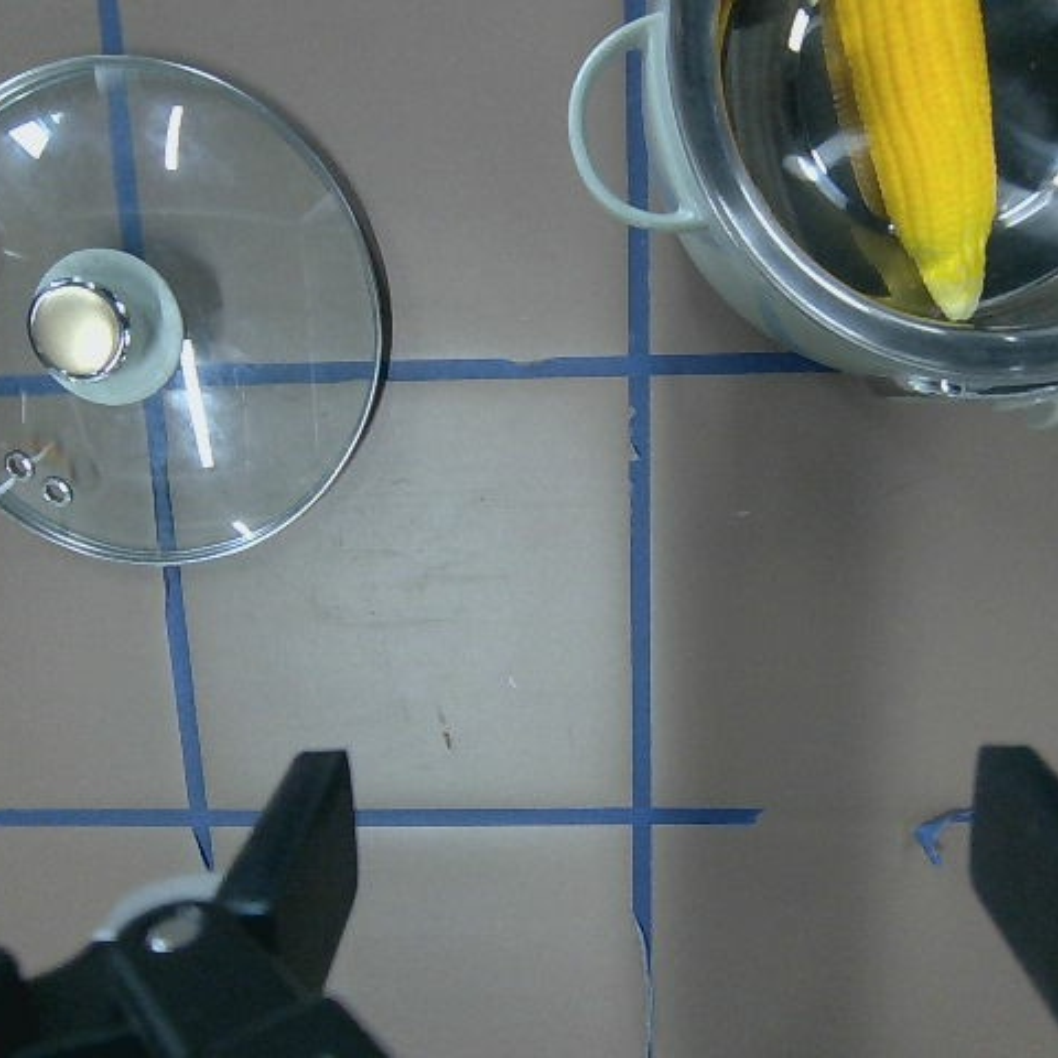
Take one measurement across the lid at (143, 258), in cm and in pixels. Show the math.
True size ≈ 24.0 cm
Edges: (122, 560), (157, 57)
Size in the image = √((157 − 122)² + (560 − 57)²) = 504 px
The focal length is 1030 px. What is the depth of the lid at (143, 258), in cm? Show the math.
Distance = focal length × true size ÷ size in the image = 1030 × 24.0 ÷ 504 = 49.0 cm
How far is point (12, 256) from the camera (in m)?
0.490
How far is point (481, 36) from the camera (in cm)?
46.2
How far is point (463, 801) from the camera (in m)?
0.544
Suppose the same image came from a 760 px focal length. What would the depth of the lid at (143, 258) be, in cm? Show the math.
Distance = focal length × true size ÷ size in the image = 760 × 24.0 ÷ 504 = 36.2 cm
